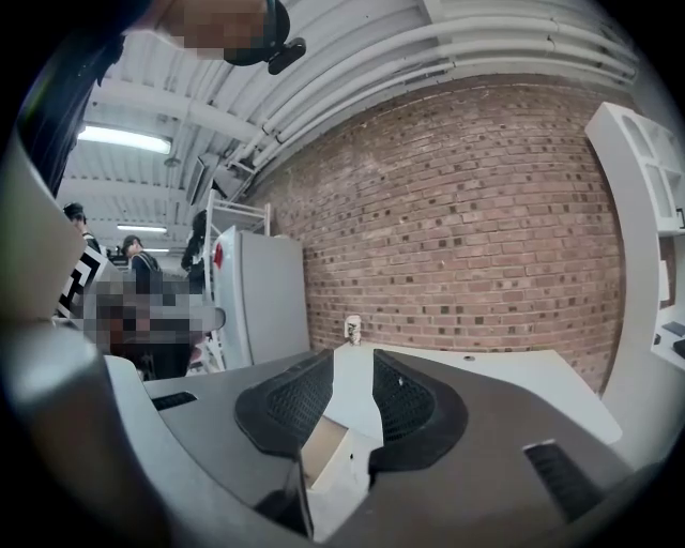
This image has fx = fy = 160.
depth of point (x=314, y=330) It's about 4.2 feet away.
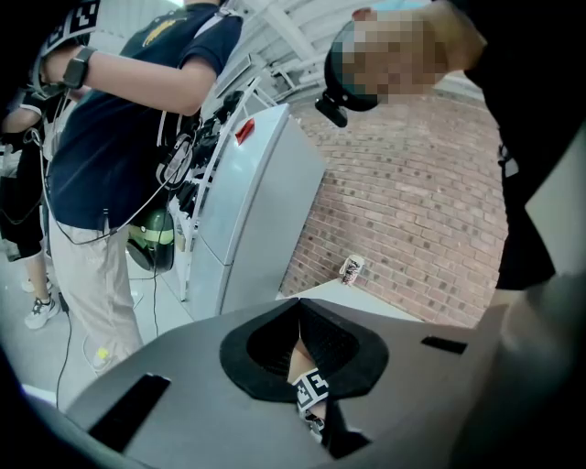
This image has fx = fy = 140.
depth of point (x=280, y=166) It's about 2.1 feet away.
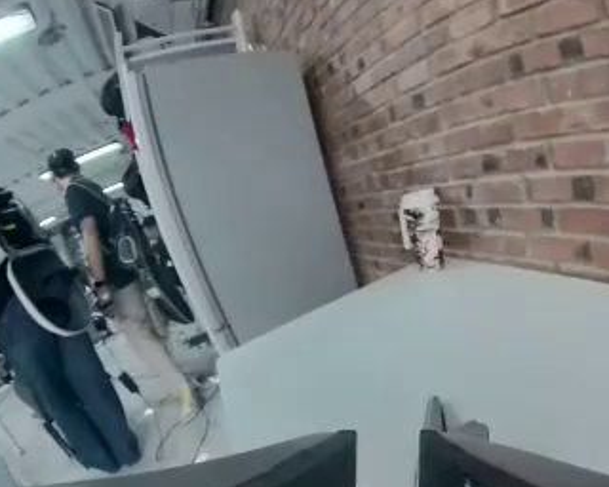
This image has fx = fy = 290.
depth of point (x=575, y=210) It's about 1.1 feet away.
